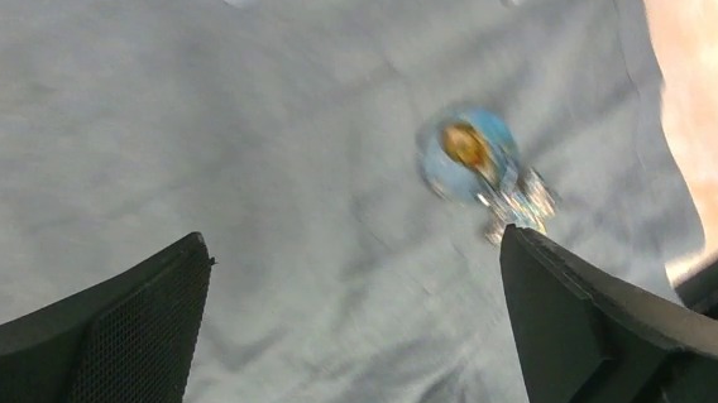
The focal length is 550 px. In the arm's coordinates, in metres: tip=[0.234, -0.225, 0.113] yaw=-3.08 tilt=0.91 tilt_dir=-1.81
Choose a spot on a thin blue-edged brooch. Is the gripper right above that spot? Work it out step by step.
Thin blue-edged brooch: pixel (473, 172)
Where the gripper would land: (289, 214)
Gap right in the image ≈ 0.092 m
Gap up in the image ≈ 0.018 m
Image right, in the arm's axes = (cos(yaw), sin(yaw)) = (cos(-3.08), sin(-3.08)) = (-0.998, -0.062)
Image up, in the arm's axes = (-sin(yaw), cos(yaw)) = (0.062, -0.998)
Move = gap right × image right + gap up × image up = 0.092 × (-0.998, -0.062) + 0.018 × (0.062, -0.998) = (-0.091, -0.024) m
Target = tip + move = (0.234, -0.225) + (-0.091, -0.024) = (0.143, -0.249) m
Distance to move = √((-0.091)² + (-0.024)²) = 0.094 m
Lined up (within 0.02 m)? 0.094 ≥ 0.02, so no
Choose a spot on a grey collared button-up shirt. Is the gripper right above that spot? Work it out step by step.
Grey collared button-up shirt: pixel (146, 54)
Where the gripper would land: (289, 214)
Gap right in the image ≈ -0.056 m
Gap up in the image ≈ 0.064 m
Image right, in the arm's axes = (cos(yaw), sin(yaw)) = (cos(-3.08), sin(-3.08)) = (-0.998, -0.062)
Image up, in the arm's axes = (-sin(yaw), cos(yaw)) = (0.062, -0.998)
Move = gap right × image right + gap up × image up = -0.056 × (-0.998, -0.062) + 0.064 × (0.062, -0.998) = (0.060, -0.060) m
Target = tip + move = (0.234, -0.225) + (0.060, -0.060) = (0.294, -0.285) m
Distance to move = √(0.060² + (-0.060)²) = 0.085 m
Lined up (within 0.02 m)? 0.085 ≥ 0.02, so no
